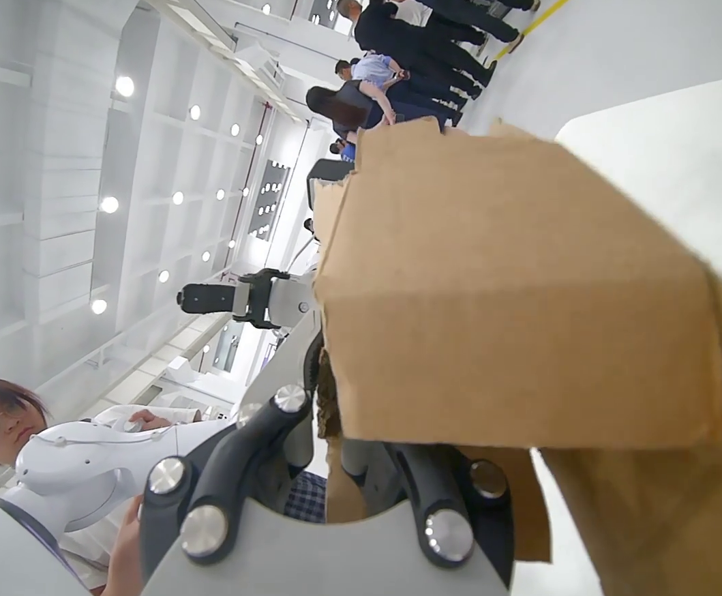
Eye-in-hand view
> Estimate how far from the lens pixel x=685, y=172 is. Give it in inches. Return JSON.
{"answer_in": 11.0}
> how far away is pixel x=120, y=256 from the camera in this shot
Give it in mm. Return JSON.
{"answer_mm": 4097}
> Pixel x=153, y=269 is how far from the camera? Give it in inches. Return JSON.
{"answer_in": 190.7}
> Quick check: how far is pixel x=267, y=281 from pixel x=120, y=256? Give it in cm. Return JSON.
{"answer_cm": 499.7}
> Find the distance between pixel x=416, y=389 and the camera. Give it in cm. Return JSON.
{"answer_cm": 7.0}
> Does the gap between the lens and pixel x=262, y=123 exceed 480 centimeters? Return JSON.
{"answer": true}
